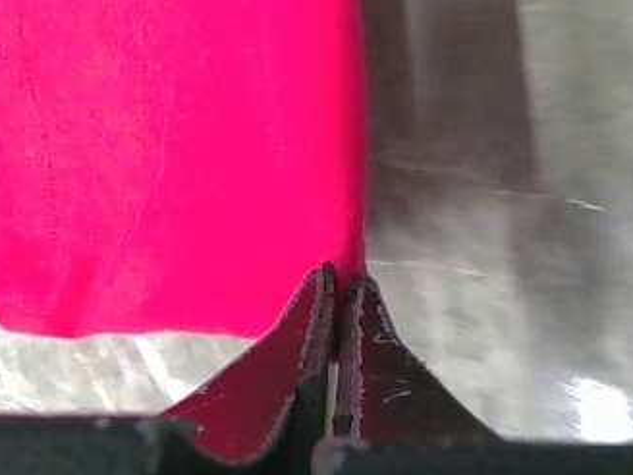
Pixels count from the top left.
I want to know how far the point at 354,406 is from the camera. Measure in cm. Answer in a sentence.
The depth is 9 cm.
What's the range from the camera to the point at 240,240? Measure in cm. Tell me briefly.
Close to 24 cm.
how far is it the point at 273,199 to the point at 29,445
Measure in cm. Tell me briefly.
~20 cm
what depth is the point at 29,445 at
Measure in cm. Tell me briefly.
Roughly 4 cm from the viewpoint.
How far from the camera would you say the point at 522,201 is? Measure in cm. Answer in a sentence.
The point at 522,201 sits about 21 cm away.
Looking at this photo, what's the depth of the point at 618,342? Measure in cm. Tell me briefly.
Close to 20 cm.
